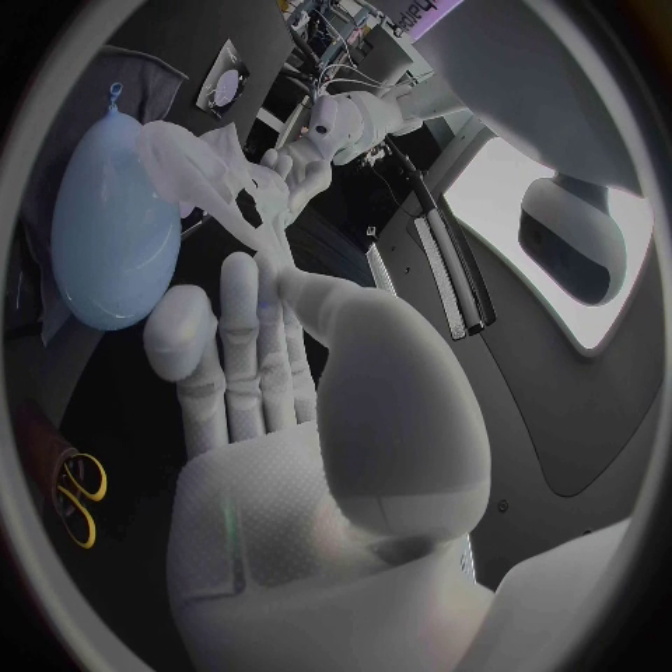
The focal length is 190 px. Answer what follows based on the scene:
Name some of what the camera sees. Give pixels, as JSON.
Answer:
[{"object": "balloon", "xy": [112, 226]}, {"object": "scissors", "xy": [77, 487]}]

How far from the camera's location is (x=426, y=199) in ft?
1.601
